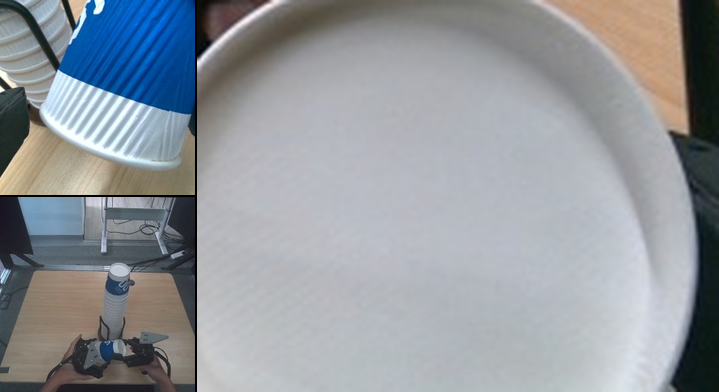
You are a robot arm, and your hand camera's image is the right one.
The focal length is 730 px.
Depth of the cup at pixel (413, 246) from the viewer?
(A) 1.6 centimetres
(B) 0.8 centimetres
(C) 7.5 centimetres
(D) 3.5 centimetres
(C) 7.5 centimetres
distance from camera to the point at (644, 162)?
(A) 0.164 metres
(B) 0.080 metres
(B) 0.080 metres
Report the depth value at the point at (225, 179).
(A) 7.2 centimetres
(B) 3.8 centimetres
(A) 7.2 centimetres
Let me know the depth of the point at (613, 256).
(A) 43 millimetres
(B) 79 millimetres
(B) 79 millimetres
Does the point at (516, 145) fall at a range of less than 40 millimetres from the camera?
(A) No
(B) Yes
(A) No
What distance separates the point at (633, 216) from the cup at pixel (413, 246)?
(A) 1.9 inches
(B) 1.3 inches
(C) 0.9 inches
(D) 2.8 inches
(C) 0.9 inches
